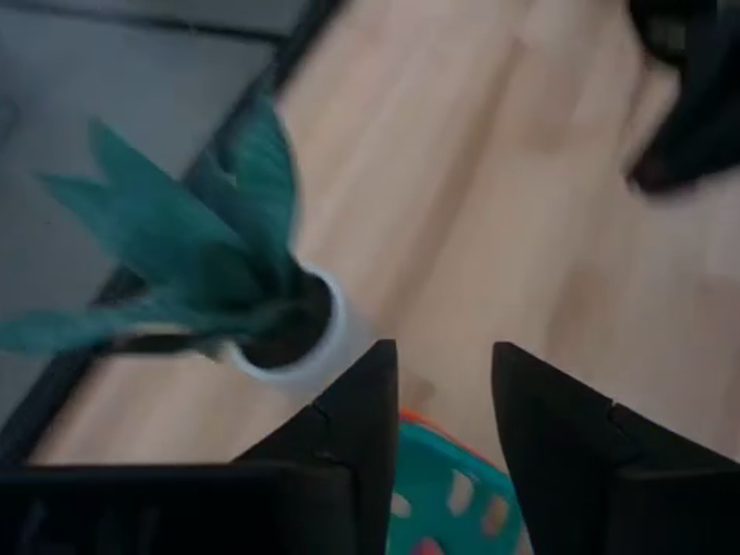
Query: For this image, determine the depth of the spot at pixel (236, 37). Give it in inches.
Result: 90.2 in.
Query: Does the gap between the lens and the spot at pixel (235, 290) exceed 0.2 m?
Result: Yes.
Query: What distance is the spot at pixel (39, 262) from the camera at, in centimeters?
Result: 187.6 cm.
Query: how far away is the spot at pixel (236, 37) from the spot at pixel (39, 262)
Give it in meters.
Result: 1.263 m.
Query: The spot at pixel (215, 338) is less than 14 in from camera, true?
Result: Yes.
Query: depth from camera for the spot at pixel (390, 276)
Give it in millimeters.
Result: 450 mm.
